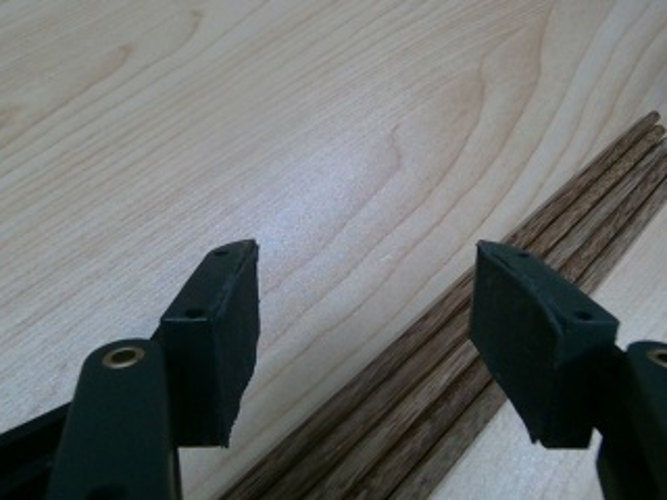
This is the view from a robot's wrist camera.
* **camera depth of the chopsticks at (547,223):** 15.2 centimetres
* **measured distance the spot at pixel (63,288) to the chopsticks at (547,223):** 15.2 centimetres
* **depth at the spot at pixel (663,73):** 19.6 centimetres
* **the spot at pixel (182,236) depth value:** 14.0 centimetres
